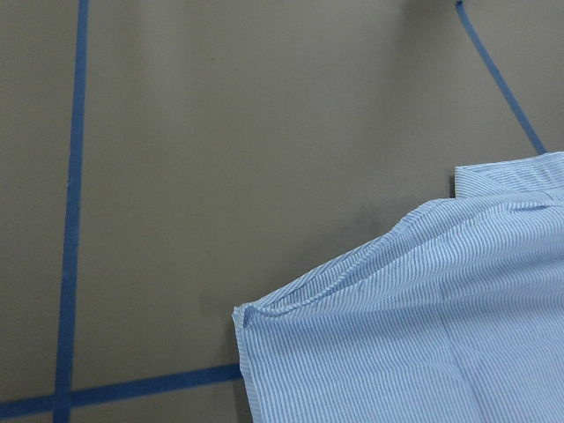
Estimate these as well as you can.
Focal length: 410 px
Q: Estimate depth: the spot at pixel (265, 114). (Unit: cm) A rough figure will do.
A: About 36 cm.
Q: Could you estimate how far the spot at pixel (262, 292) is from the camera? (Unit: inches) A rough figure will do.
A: About 11 in.
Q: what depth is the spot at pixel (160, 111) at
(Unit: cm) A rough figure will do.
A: About 35 cm.
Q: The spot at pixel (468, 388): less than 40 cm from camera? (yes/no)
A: Yes.
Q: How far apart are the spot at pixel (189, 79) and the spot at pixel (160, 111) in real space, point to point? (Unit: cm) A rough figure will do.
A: About 4 cm.
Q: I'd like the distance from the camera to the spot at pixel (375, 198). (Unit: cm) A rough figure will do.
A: About 33 cm.
